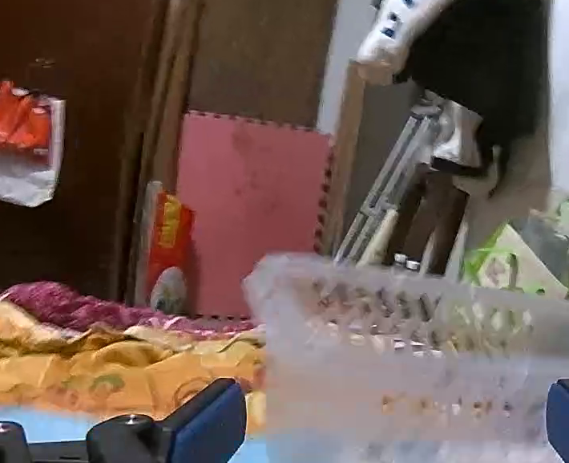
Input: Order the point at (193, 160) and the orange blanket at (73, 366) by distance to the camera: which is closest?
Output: the orange blanket at (73, 366)
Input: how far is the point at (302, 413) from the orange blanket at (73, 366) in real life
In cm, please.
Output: Roughly 87.1 cm in a straight line.
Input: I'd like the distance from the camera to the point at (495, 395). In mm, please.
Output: Roughly 266 mm.
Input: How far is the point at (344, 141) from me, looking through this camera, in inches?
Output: Somewhere near 115.4 in.
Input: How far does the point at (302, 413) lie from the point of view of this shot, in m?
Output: Depth: 0.282 m.
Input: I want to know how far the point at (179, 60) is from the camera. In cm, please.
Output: It's roughly 263.7 cm from the lens.
